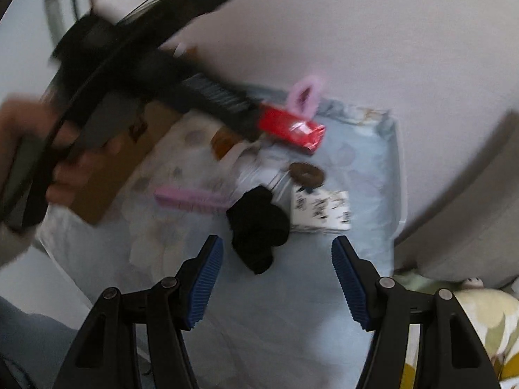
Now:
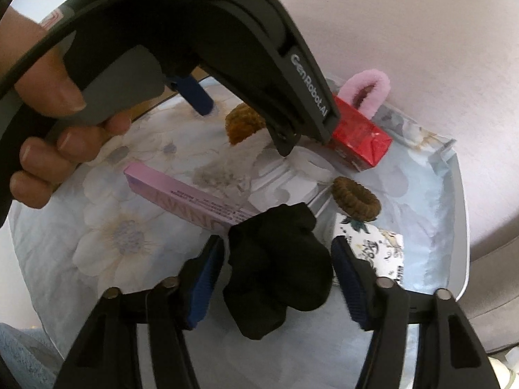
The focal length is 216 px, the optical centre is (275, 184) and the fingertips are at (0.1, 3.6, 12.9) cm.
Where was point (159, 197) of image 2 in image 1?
[180, 204]
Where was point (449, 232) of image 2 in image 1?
[395, 182]
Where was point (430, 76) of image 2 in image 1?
[360, 66]
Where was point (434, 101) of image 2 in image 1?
[368, 84]
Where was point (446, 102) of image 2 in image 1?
[377, 82]
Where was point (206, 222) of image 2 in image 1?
[214, 210]
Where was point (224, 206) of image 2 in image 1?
[222, 198]
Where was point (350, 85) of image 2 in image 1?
[293, 92]
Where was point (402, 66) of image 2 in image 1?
[336, 65]
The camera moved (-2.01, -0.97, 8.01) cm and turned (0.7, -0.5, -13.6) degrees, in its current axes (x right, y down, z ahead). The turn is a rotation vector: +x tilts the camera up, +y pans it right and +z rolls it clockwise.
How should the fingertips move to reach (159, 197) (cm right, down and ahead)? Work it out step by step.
In image 1: (180, 204)
Lens distortion: too large to triangulate
Estimated depth ≈ 12.8 cm
Right of the camera ≈ -7.7 cm
Down from the camera ≈ 0.8 cm
Offset = (right, down, depth) - fingertips = (-7.7, 0.8, 12.8) - (0.1, 3.6, 12.9) = (-7.8, -2.8, -0.1) cm
Would the fingertips close on that exact spot? no
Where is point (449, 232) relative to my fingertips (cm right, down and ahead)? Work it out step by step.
In image 1: (395, 182)
Lens distortion: too large to triangulate
Estimated depth ≈ 14.3 cm
Right of the camera ≈ 15.8 cm
Down from the camera ≈ 4.3 cm
Offset = (right, down, depth) - fingertips = (15.8, 4.3, 14.3) - (0.1, 3.6, 12.9) = (15.7, 0.7, 1.4) cm
Would the fingertips close on that exact spot? no
